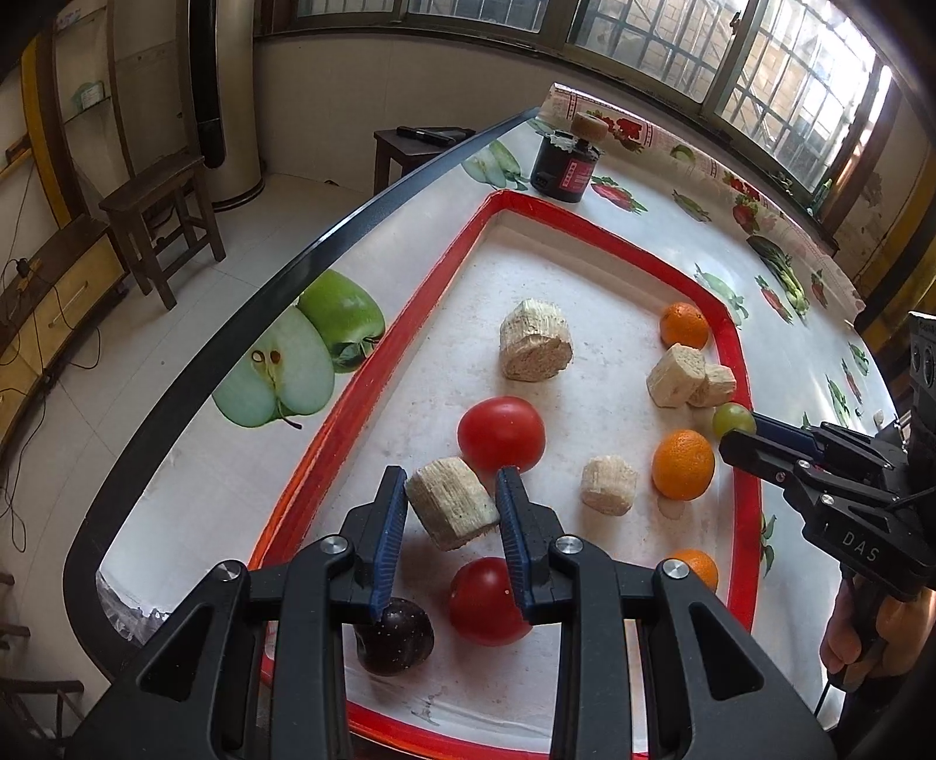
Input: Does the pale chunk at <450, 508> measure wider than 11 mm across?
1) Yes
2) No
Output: 1
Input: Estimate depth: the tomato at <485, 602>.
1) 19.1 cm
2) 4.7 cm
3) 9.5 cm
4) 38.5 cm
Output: 3
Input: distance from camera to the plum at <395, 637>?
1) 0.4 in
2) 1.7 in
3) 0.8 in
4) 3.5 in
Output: 4
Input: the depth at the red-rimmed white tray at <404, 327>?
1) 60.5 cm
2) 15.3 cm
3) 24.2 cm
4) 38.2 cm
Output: 2
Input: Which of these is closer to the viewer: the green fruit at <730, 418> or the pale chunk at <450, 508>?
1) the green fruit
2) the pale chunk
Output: 2
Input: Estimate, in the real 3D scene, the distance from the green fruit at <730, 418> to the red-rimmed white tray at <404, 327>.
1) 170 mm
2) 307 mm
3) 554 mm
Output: 1
